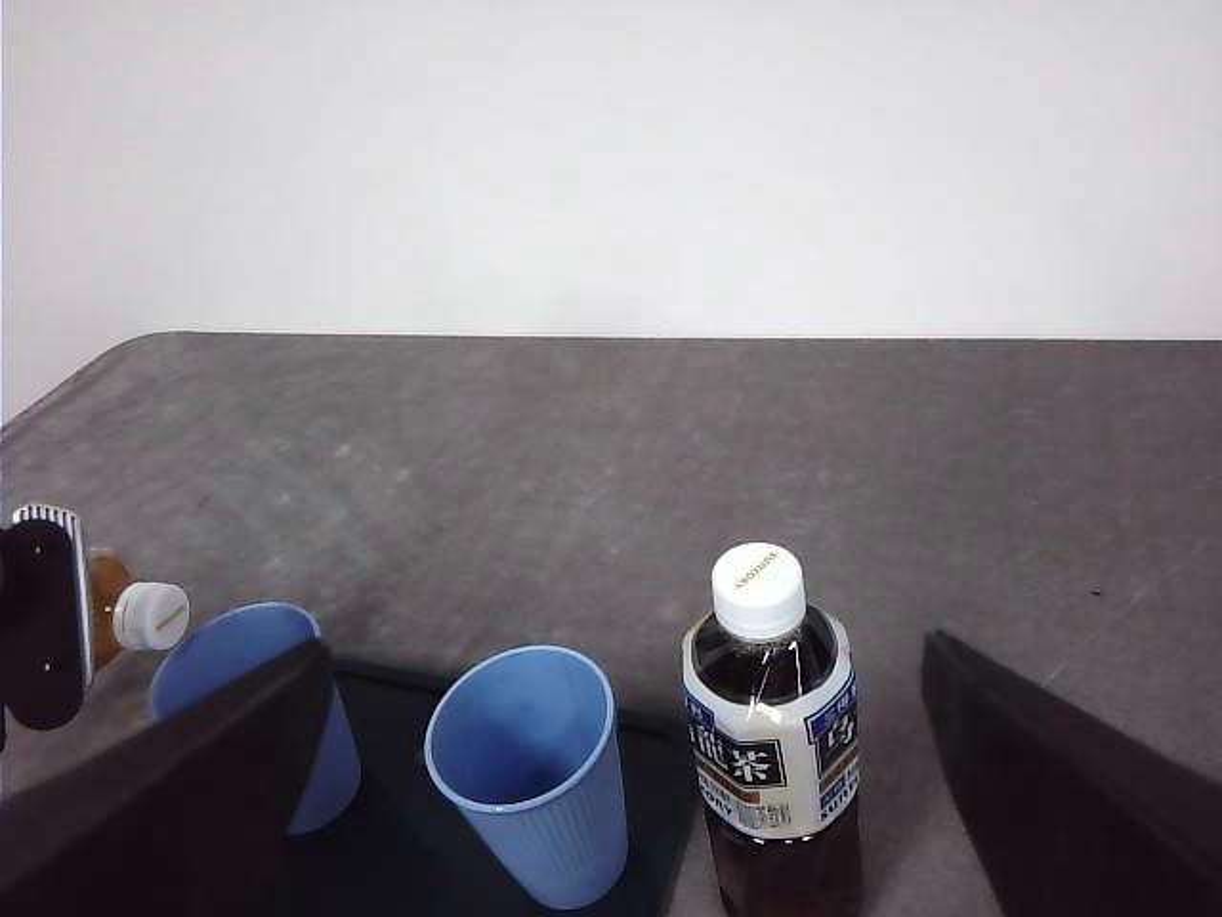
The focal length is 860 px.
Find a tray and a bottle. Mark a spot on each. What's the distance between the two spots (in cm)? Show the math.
Tray: at (401, 854), depth ≈ 44.2 cm
Bottle: at (770, 682), depth ≈ 28.7 cm
Difference in the image plane ≈ 20.7 cm
Depth difference = 44.2 - 28.7 = 15.5 cm
Straight-line distance = √(difference in the image plane² + depth difference²) = √(20.7² + 15.5²) = 25.9 cm
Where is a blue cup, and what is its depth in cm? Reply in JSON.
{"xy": [520, 740], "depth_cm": 42.0}
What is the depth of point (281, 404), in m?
0.829
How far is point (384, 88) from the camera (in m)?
0.749
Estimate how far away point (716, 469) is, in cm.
65.2
